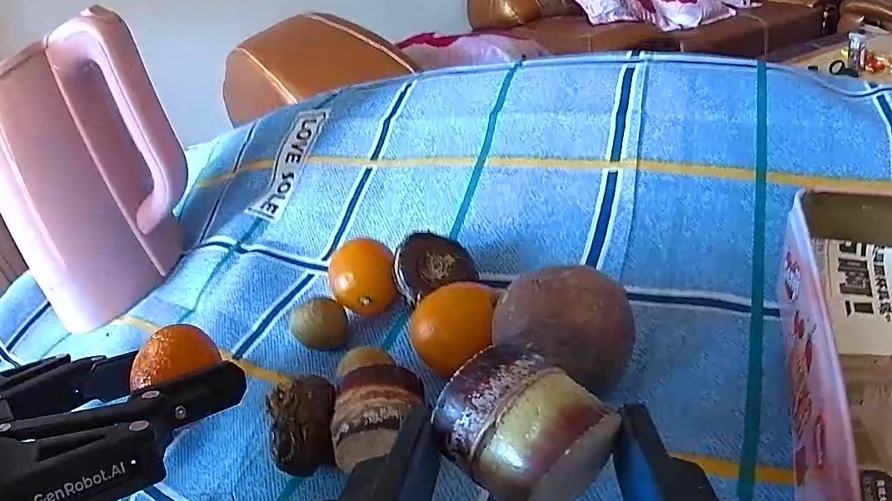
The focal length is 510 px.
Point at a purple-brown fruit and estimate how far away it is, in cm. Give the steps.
Pixel: (570, 314)
Edge pixels: (508, 288), (632, 349)
Size in pixels = √((632 − 508)² + (349 − 288)²) = 138 px
True size ≈ 4.7 cm
Depth = focal length × true size / size in pixels = 510 × 4.7 / 138 = 17.4 cm
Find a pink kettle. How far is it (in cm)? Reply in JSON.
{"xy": [117, 194], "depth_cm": 27.6}
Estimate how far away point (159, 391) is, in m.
0.141
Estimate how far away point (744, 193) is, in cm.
23.7
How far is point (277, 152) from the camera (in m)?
0.347
